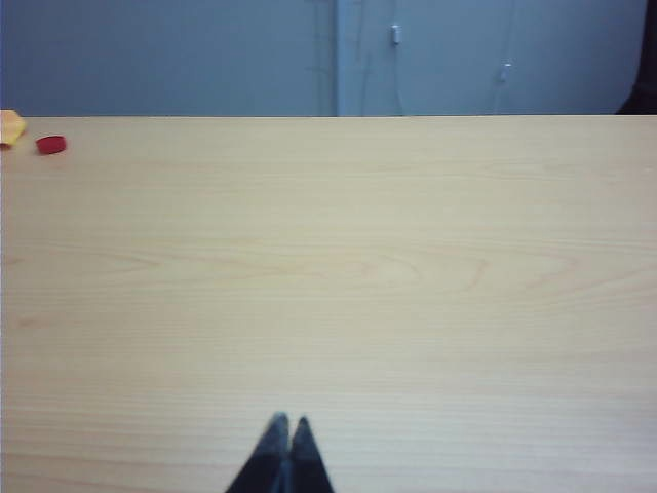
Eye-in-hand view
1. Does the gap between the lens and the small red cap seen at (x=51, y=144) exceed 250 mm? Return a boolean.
true
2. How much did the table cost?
Can't tell from the photo.
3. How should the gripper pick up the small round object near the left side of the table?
Close the fingers gently around its sides, since it is low and could slide away.
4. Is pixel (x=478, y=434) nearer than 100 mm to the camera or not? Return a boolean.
false
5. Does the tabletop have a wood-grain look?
Yes, it does.
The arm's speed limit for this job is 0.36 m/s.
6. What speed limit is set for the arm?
The arm's speed limit is 0.36 m/s.
